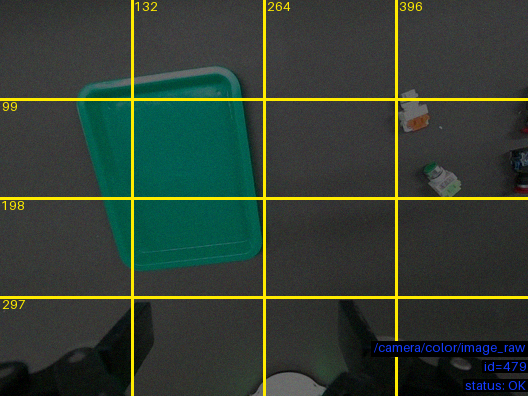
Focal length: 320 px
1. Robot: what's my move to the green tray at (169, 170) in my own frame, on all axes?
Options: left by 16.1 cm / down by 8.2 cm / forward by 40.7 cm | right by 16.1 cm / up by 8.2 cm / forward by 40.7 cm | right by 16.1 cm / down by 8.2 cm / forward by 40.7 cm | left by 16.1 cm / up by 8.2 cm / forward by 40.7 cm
left by 16.1 cm / up by 8.2 cm / forward by 40.7 cm
